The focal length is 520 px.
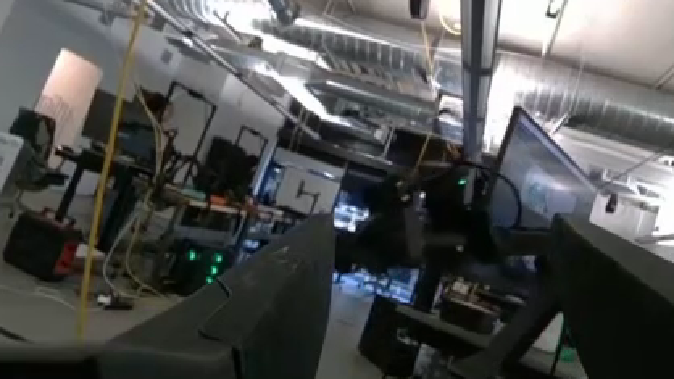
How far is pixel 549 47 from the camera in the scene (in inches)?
149.93

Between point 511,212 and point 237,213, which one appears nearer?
point 511,212

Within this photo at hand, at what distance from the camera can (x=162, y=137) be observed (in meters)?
4.355

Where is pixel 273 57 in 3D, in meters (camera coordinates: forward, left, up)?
(5.416, 0.647, 1.370)

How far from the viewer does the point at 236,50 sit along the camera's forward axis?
548.9cm

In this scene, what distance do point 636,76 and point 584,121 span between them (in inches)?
19.91

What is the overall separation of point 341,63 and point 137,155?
193.8 cm

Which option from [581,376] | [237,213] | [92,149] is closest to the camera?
[581,376]

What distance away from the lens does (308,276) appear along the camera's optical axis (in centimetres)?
8.8

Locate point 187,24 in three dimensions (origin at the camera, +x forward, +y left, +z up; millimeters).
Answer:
(5443, 1521, 1697)

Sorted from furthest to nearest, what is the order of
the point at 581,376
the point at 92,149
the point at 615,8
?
the point at 92,149, the point at 615,8, the point at 581,376

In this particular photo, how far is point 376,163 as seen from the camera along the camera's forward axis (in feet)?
18.074

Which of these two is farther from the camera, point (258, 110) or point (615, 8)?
point (258, 110)

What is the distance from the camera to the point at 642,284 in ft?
0.230

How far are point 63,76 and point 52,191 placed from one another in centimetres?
124.8

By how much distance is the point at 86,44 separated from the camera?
5.722 meters

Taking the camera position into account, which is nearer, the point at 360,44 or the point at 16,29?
the point at 360,44

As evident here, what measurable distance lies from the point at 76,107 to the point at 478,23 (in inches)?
155.10

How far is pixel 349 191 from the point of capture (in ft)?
18.009

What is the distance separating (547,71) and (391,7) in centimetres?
135.4

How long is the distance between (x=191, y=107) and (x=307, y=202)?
155.0 cm

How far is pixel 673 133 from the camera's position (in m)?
3.678

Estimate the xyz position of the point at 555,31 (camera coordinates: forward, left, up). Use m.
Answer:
(3.569, -1.580, 1.142)
